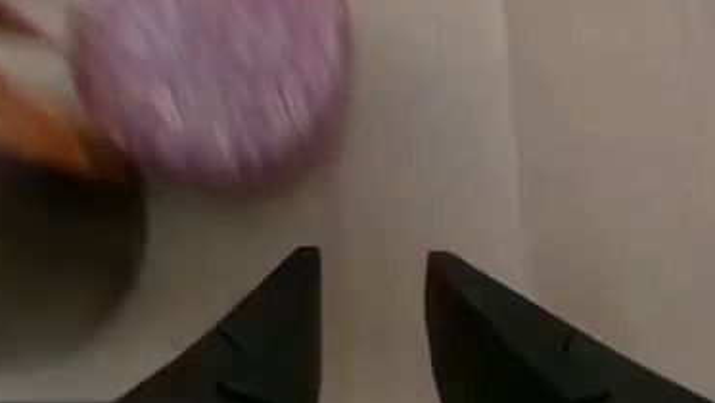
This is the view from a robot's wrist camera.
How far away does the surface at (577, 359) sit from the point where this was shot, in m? about 0.070 m
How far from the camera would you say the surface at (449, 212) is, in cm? about 16.4 cm
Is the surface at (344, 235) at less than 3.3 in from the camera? no
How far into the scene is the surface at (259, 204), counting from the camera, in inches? about 6.4 in
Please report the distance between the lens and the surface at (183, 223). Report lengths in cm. about 16.3 cm
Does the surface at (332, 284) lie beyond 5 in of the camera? yes
